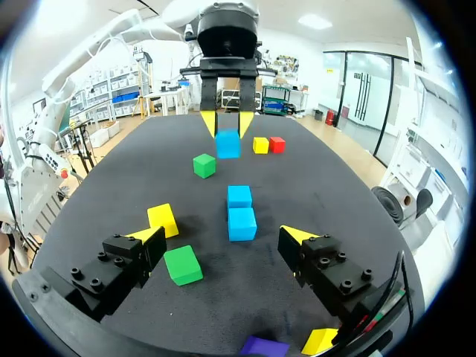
Centring the yellow cube at 161,216 horizontally in the photo means moving it to the right.
The photo shows the yellow cube at 161,216, relative to the red cube at 277,143, on the left.
The green cube at 182,264 is the target; the vertical direction the red cube at 277,143 needs to travel in the image is down.
direction to move the blue cube at 242,222 to reach the yellow cube at 161,216, left or right: left
